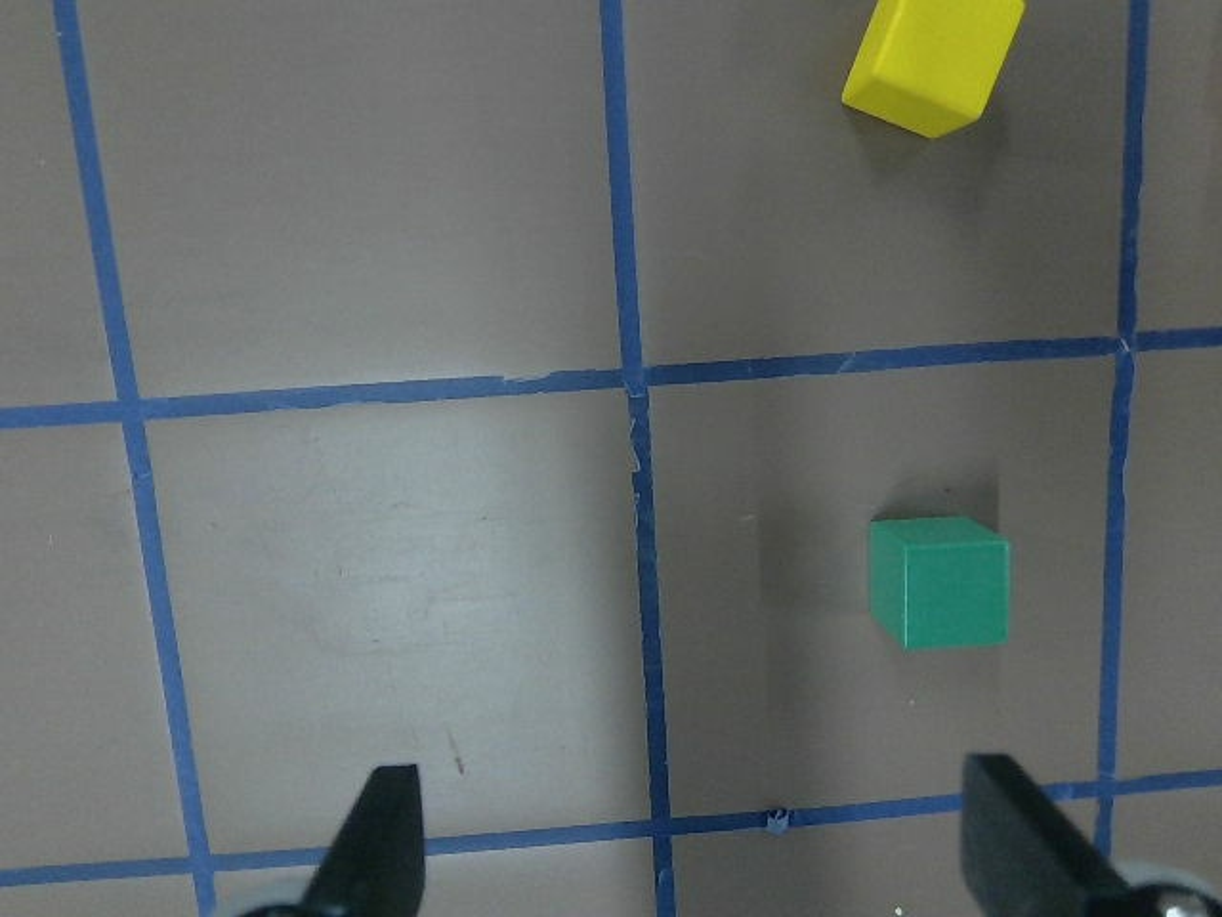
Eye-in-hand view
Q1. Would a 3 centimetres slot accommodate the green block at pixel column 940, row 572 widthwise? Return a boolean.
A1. false

